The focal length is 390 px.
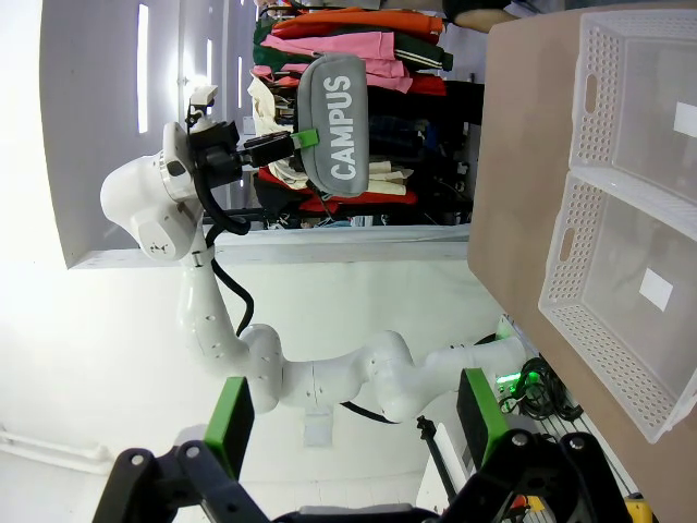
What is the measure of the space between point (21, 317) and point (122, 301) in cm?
75.4

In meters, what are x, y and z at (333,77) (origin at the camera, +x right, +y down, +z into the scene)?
(-0.022, -0.259, 0.497)

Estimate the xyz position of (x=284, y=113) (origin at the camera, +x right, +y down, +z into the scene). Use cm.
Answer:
(-28.6, -68.1, 164.7)

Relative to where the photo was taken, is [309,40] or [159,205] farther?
[309,40]

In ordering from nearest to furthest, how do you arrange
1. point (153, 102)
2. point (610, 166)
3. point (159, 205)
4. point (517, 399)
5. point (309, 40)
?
point (610, 166) → point (159, 205) → point (517, 399) → point (309, 40) → point (153, 102)

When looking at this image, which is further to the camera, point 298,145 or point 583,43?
point 298,145

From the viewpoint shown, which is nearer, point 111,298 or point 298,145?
point 298,145

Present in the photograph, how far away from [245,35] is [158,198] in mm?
5643

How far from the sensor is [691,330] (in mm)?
323

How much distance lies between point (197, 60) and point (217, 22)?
3.500 feet

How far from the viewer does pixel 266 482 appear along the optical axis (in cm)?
242.9

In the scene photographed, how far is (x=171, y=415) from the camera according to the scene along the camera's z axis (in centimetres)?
205.2

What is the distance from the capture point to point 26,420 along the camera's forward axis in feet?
6.430

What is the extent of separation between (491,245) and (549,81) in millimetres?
388

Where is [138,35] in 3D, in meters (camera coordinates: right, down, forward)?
(-1.556, -1.719, 2.276)

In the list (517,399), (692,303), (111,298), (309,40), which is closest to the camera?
(692,303)

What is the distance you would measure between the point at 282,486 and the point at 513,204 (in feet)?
7.987

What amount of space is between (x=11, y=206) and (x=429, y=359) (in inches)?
79.77

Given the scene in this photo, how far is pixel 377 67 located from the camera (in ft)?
4.965

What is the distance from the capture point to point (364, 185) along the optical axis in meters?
0.566

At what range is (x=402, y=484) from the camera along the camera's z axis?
98.61 inches

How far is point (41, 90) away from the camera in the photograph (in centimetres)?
128.2

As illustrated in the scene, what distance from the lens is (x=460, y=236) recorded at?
221.7 cm
